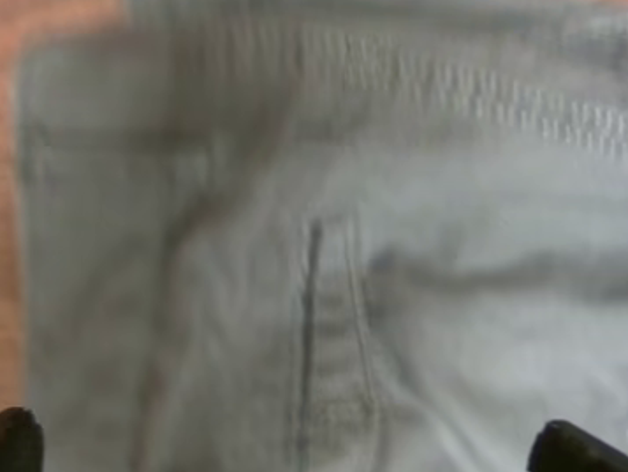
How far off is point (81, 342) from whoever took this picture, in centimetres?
I'd estimate 18.9 cm.
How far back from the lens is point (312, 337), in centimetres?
Approximately 19.8 cm.
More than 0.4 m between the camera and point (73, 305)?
no
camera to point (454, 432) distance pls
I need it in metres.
Somewhere near 0.211 m.
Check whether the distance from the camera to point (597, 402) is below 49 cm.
yes
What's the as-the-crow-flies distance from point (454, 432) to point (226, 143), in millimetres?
Looks like 132 mm.
